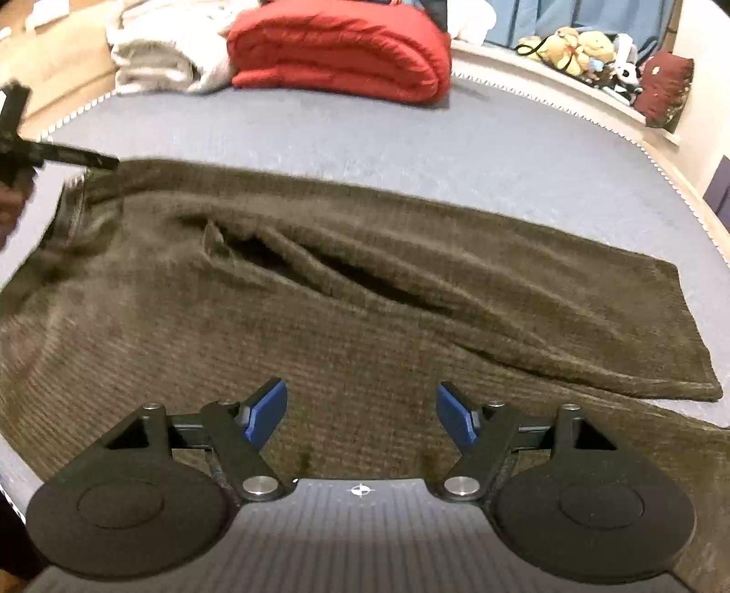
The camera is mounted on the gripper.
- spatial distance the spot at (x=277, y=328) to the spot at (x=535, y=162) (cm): 54.3
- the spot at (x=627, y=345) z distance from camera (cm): 26.0
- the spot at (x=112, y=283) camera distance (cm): 25.7
